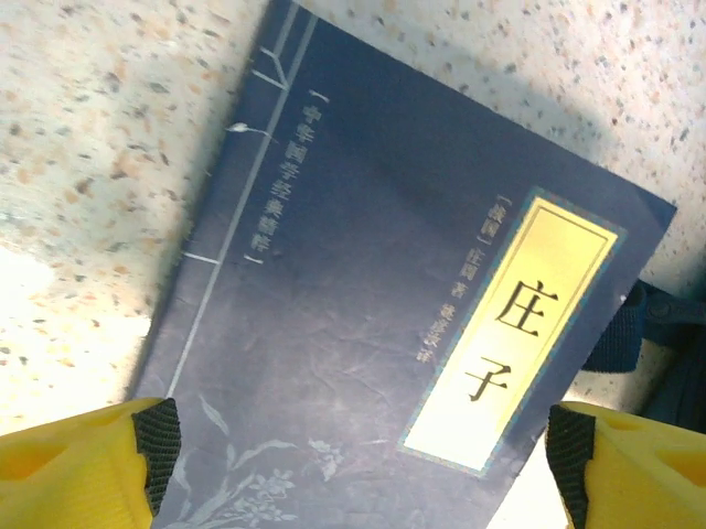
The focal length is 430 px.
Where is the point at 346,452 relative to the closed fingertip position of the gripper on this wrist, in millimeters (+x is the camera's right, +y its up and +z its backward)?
(-3, -28, -49)

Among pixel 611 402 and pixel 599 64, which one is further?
pixel 611 402

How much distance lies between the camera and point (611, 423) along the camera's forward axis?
7.7cm

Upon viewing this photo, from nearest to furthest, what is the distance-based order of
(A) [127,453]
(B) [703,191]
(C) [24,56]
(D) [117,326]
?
(A) [127,453], (C) [24,56], (D) [117,326], (B) [703,191]

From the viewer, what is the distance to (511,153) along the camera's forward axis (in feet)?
0.40

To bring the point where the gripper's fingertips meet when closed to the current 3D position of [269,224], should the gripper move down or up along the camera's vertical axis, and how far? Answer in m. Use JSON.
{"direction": "up", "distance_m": 0.045}

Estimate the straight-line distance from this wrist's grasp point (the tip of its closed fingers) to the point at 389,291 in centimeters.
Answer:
4.5

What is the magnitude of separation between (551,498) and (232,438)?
19.3 centimetres

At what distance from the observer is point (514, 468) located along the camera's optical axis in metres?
0.15

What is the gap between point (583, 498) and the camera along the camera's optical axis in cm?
8.0

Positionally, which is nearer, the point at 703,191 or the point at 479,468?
the point at 479,468

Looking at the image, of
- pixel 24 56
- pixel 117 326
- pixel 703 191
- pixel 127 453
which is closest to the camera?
pixel 127 453

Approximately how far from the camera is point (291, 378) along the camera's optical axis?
0.428 ft

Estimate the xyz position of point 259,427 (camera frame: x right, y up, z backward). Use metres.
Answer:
(-0.029, -0.051, -0.133)

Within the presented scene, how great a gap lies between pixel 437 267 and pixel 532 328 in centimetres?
3.9

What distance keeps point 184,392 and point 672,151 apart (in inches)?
8.22

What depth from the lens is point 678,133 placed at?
6.93 inches

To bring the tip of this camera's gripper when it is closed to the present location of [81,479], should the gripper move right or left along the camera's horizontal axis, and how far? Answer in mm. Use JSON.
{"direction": "left", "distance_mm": 42}

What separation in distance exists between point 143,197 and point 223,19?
50mm

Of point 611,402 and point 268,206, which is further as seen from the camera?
point 611,402

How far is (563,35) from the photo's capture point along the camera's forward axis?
0.14 meters

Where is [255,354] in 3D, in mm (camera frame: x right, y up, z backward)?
(-29, -27, -126)

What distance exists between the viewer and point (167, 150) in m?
0.11

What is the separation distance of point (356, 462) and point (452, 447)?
1.31 inches

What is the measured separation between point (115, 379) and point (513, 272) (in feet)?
0.41

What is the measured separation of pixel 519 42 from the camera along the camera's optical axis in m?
0.14

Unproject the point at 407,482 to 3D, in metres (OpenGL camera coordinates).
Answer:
(0.019, -0.076, -0.149)
